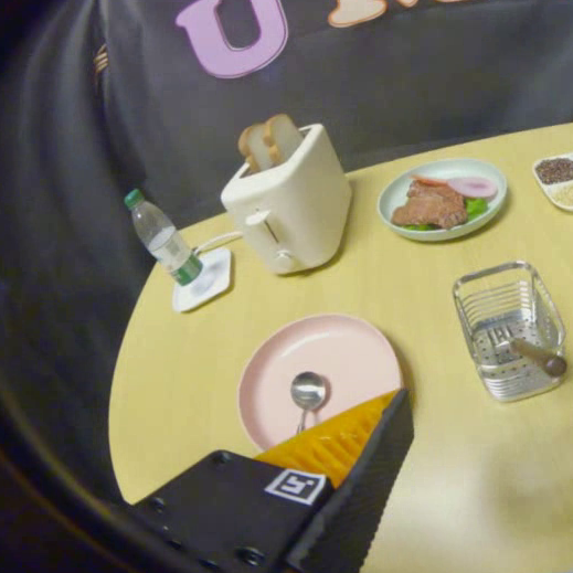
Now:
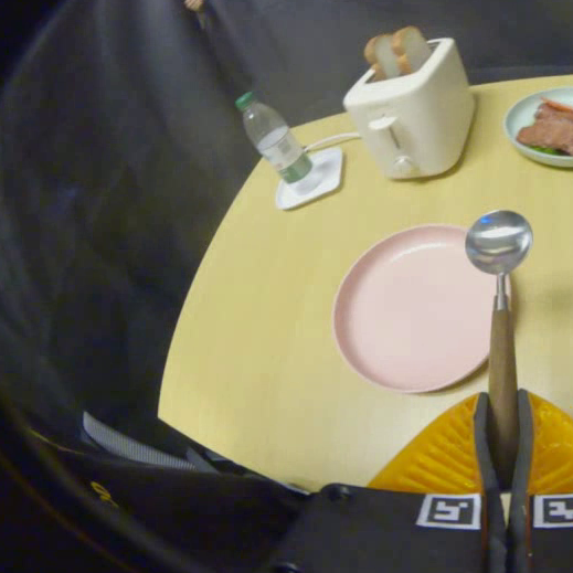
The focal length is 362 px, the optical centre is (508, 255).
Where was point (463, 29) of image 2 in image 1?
[339, 107]
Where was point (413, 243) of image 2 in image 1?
[302, 333]
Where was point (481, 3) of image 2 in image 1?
[356, 80]
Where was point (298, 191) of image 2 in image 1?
[193, 293]
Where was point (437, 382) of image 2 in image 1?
hidden
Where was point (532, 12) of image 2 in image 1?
[396, 90]
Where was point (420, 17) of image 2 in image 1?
[299, 97]
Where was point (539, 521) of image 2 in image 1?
moved
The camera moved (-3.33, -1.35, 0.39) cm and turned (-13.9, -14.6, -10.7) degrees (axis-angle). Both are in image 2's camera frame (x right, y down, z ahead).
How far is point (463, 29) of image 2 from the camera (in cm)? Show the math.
Match in image 1: (339, 107)
Lens distortion: too large to triangulate
Depth by eye ≈ 61.2 cm
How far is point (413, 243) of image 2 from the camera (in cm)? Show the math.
Match in image 1: (302, 333)
Lens distortion: too large to triangulate
Depth by eye ≈ 43.8 cm
